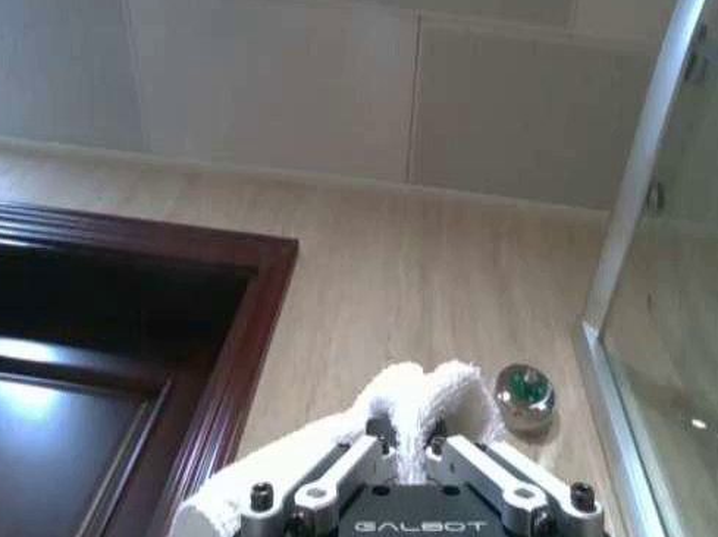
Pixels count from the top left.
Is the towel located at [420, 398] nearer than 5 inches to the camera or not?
No.
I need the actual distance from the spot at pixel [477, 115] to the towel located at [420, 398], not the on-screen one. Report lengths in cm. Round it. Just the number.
88
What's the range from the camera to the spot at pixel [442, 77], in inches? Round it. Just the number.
39
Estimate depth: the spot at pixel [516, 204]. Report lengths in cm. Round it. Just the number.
108
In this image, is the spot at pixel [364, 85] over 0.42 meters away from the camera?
Yes.
